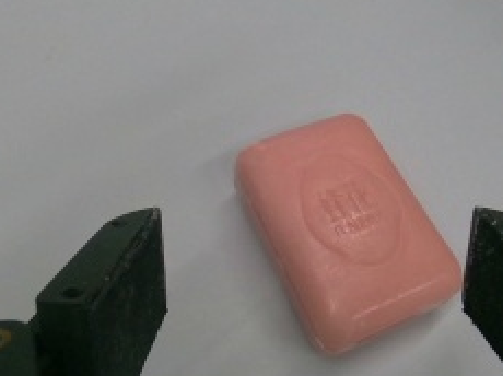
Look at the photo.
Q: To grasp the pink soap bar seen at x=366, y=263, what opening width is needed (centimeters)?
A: about 5.3 cm
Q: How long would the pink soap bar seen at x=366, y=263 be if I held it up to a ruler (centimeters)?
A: about 7.5 cm
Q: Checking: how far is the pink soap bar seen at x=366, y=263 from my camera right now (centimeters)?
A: about 15.0 cm
